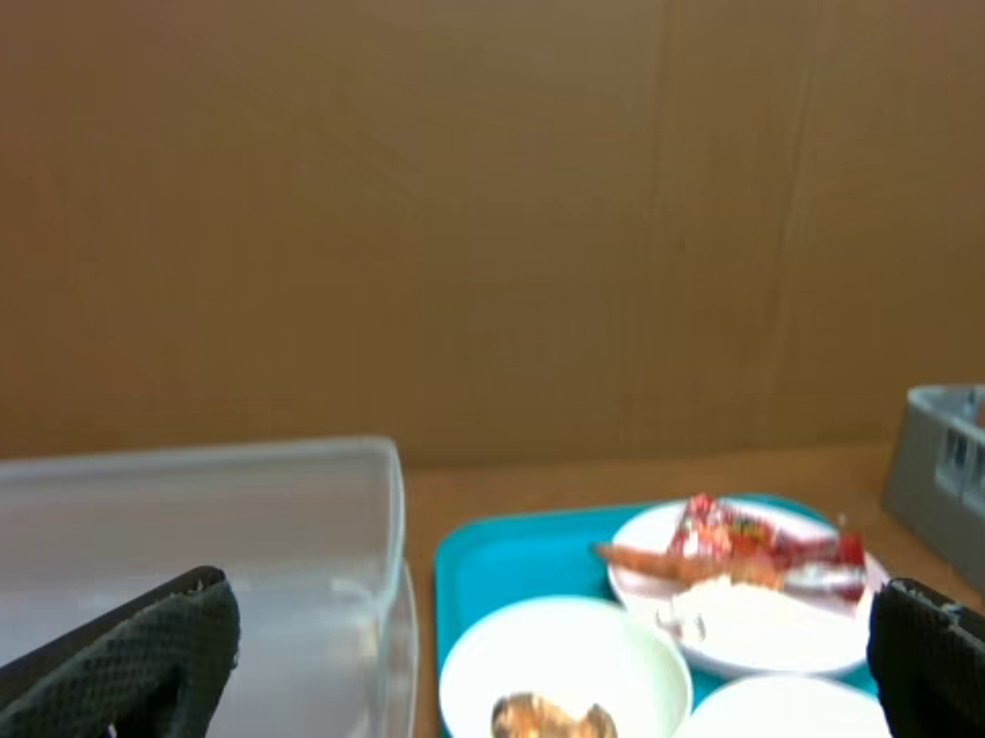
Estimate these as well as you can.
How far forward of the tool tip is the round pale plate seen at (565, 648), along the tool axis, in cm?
18.9 centimeters.

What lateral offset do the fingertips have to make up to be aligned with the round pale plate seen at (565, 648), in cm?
Right 0.6 centimeters.

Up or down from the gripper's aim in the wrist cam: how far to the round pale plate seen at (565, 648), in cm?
Down 22.4 centimeters.

